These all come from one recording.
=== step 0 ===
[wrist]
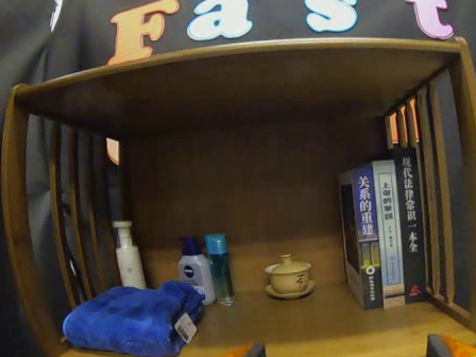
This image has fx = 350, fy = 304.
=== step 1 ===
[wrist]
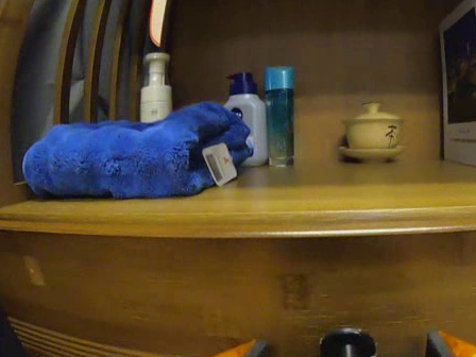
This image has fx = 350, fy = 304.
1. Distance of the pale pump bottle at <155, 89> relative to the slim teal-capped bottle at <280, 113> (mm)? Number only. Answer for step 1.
185
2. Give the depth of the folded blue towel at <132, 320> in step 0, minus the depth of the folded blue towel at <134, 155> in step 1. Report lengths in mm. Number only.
177
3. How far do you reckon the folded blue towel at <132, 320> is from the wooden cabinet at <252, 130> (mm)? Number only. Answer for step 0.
489
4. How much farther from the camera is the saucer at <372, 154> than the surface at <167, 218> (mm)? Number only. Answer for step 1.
244
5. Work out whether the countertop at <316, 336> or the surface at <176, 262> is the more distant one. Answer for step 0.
surface at <176, 262>
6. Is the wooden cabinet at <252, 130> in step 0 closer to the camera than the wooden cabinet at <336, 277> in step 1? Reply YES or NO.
NO
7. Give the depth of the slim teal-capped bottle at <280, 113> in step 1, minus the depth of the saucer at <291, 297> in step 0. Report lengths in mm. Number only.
-140
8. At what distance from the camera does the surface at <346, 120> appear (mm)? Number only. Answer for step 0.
704
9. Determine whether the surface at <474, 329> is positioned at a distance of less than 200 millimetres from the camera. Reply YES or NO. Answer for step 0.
NO
